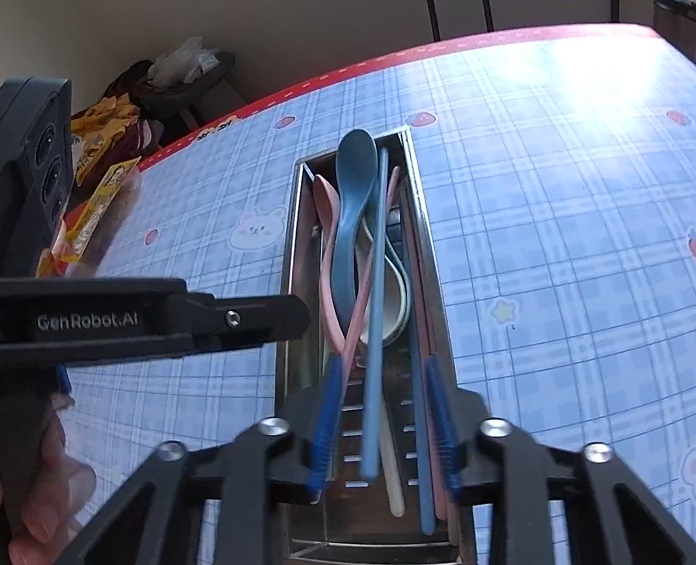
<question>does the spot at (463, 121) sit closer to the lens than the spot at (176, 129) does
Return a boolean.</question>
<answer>true</answer>
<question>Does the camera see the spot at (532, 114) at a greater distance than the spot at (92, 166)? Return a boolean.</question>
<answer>false</answer>
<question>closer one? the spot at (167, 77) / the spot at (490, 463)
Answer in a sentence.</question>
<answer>Of the spot at (167, 77) and the spot at (490, 463), nearest the camera position is the spot at (490, 463).</answer>
